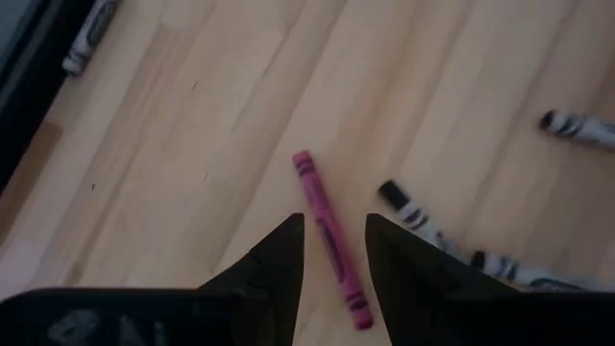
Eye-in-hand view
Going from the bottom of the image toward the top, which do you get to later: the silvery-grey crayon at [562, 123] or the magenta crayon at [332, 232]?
the silvery-grey crayon
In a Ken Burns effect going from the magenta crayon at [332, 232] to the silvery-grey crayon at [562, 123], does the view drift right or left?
right
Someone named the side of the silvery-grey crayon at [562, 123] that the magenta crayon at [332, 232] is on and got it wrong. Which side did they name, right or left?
right
